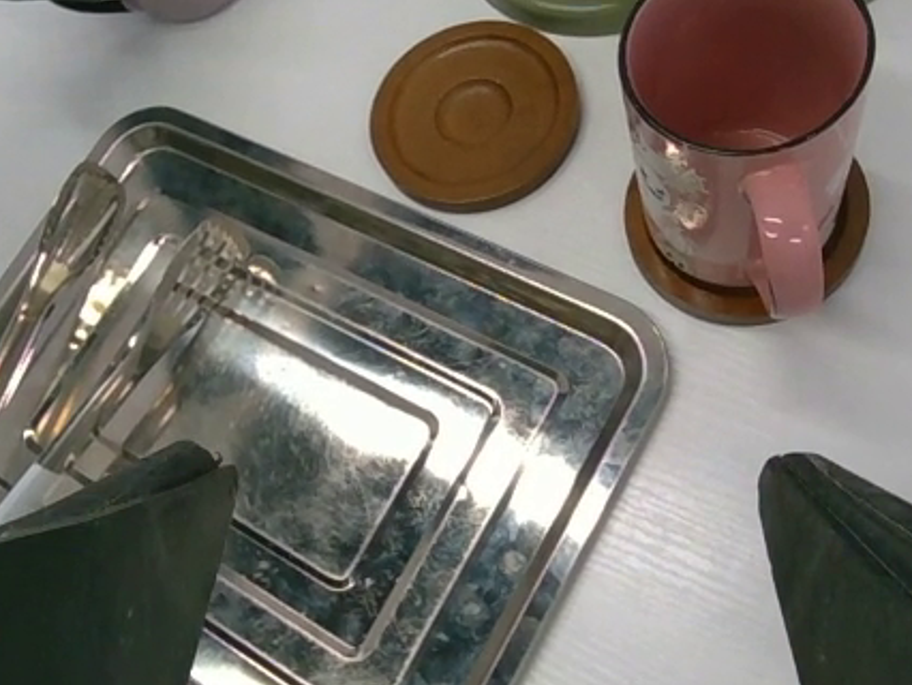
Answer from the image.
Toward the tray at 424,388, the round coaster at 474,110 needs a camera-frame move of 21 mm left, 141 mm down and 43 mm back.
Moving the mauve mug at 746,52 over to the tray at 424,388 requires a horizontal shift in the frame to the left.
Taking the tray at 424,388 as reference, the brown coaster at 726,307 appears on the right side in the photo.
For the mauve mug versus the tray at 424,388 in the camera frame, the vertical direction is up.
